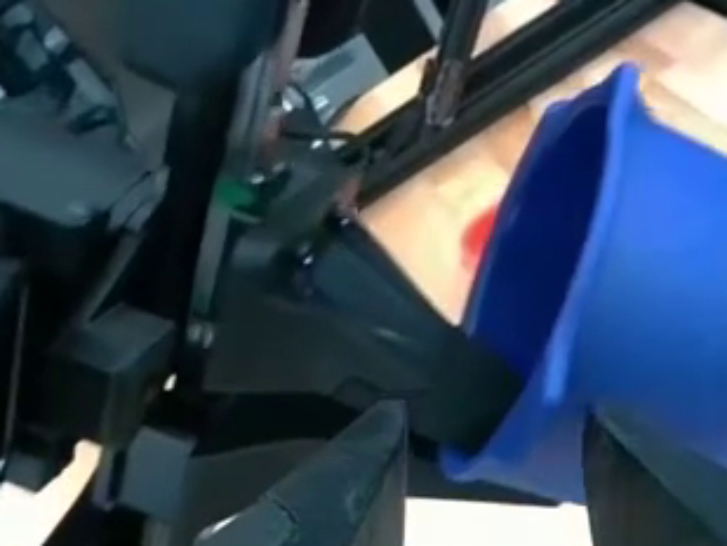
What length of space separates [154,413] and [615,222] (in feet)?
0.300

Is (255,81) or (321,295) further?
(321,295)

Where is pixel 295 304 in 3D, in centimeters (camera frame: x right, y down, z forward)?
(-1.2, 0.6, 13.8)

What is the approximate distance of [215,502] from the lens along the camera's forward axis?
0.154 metres

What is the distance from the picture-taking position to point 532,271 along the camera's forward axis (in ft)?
0.570

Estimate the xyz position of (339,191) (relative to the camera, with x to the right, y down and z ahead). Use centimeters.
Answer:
(-0.5, -1.7, 16.1)

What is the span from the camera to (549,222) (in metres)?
0.171

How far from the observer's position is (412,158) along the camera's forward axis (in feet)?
1.919

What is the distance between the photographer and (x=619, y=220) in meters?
0.111

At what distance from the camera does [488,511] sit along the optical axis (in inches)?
13.79

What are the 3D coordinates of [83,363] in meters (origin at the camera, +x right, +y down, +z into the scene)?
(-0.045, 0.015, 0.127)

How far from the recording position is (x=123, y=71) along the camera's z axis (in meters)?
0.119

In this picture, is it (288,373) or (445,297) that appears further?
(445,297)

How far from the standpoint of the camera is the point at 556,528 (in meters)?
0.325

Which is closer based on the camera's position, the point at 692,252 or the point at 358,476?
the point at 358,476

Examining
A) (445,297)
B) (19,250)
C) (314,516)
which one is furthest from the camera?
(445,297)

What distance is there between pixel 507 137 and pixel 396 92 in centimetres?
14.4

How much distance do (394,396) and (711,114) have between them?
1.298 feet

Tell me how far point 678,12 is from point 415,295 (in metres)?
0.493

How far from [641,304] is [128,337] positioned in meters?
0.085

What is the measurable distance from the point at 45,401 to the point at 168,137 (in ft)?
0.161

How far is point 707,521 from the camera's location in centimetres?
6.7

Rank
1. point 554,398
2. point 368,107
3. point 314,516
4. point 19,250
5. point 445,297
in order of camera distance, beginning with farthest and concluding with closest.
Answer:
point 368,107 > point 445,297 > point 19,250 > point 554,398 > point 314,516
